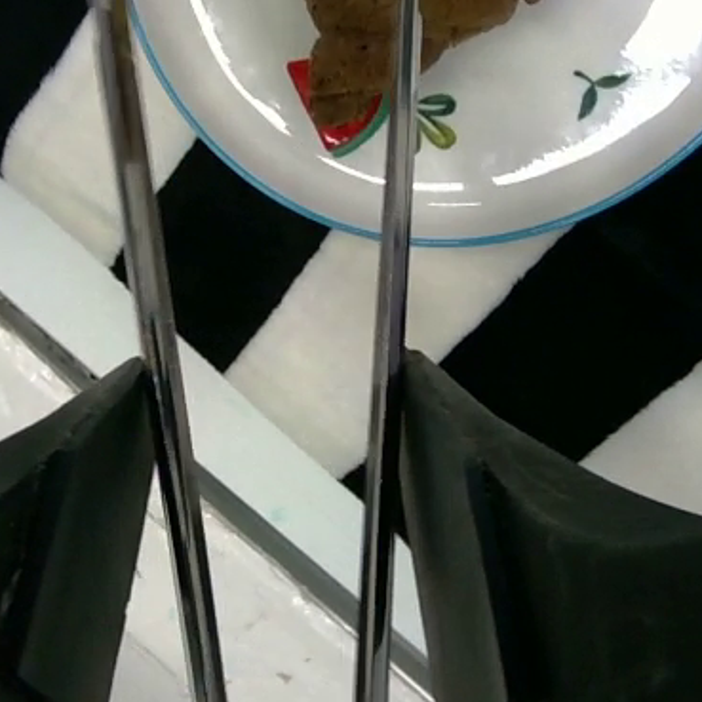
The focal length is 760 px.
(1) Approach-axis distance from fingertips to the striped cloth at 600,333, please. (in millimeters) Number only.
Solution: 62
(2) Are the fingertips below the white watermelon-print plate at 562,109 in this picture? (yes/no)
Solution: Yes.
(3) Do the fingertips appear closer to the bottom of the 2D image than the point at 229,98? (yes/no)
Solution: Yes.
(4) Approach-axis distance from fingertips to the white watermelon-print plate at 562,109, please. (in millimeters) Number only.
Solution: 103
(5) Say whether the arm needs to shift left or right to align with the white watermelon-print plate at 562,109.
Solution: right
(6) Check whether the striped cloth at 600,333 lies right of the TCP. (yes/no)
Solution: Yes.
